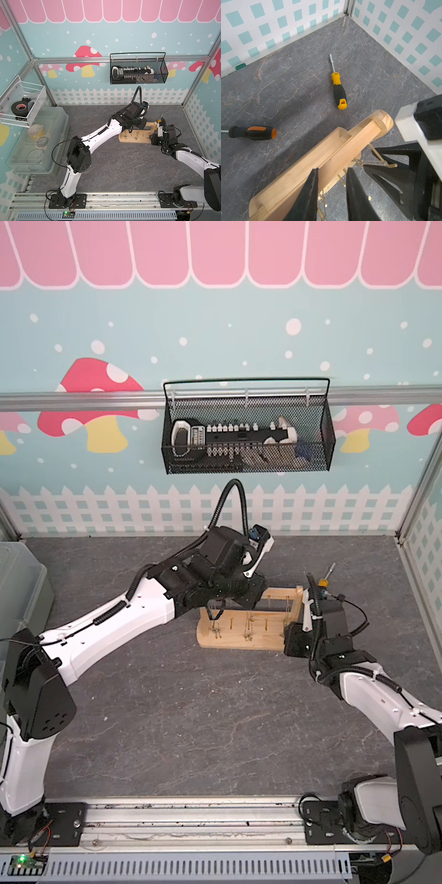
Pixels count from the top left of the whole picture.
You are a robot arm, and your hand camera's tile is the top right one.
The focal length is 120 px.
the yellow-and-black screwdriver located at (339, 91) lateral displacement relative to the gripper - right: 2.0cm
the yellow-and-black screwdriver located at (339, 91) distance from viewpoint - 34.1cm
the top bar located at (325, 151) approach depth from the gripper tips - 15.7cm
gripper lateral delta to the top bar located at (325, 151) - left: 1.3cm
